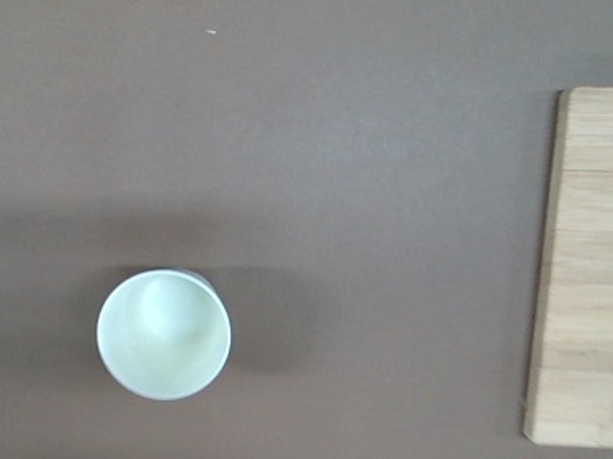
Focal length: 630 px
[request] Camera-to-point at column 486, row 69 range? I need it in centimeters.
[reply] 43.6 centimetres
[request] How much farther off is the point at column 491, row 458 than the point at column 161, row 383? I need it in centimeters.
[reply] 8.2 centimetres
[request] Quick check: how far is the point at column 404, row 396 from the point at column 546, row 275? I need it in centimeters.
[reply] 12.5 centimetres
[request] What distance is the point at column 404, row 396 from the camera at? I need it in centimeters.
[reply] 44.8 centimetres
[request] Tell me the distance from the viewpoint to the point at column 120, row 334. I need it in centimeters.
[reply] 38.6 centimetres
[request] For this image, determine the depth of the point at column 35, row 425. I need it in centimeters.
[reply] 42.8 centimetres
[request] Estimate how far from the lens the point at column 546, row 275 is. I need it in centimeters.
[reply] 44.3 centimetres
